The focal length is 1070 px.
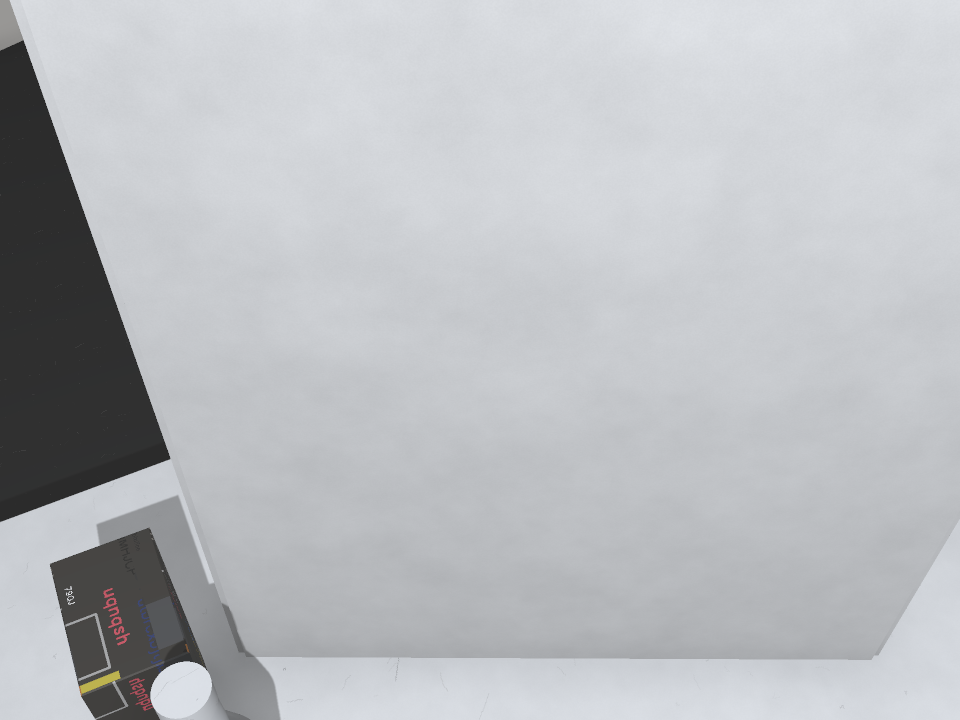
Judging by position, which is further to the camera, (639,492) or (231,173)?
(639,492)

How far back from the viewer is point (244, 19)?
0.41 metres

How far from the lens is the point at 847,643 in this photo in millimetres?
774

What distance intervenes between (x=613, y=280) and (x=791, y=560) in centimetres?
28.4

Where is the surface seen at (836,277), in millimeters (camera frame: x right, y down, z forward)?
(168, -39, 505)

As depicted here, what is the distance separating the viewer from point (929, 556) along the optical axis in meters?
0.69

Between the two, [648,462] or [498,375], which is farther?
[648,462]

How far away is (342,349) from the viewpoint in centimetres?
54.4

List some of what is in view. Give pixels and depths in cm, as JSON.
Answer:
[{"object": "box", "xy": [122, 624], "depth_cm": 61.3}]

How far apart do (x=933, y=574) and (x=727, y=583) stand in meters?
0.23

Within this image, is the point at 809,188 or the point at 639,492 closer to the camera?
the point at 809,188

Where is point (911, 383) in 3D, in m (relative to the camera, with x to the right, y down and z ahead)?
(0.226, 0.012, 0.561)

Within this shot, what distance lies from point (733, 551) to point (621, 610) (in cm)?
9.9

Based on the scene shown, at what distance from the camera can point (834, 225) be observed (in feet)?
1.58

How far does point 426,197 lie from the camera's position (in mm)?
470

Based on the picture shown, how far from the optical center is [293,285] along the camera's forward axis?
1.675 feet

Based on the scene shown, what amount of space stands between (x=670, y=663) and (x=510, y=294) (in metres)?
0.40

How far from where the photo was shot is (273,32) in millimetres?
411
